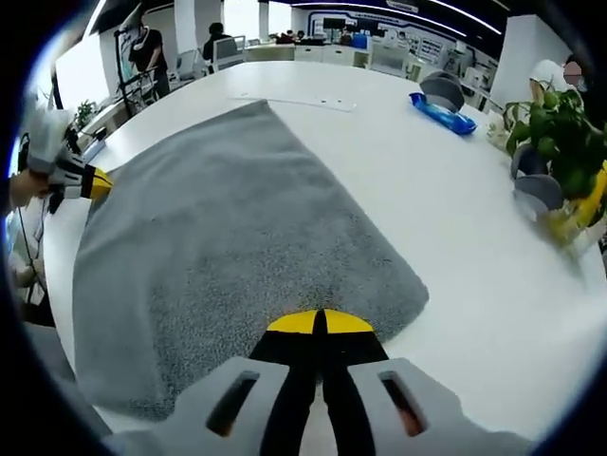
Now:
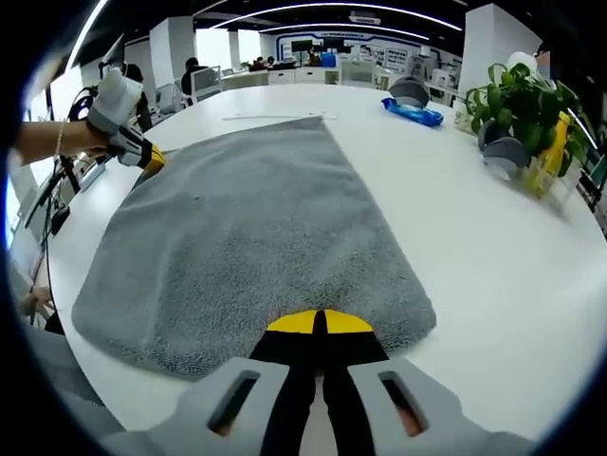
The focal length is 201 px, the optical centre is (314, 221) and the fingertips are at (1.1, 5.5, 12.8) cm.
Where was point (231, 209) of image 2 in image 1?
[193, 224]
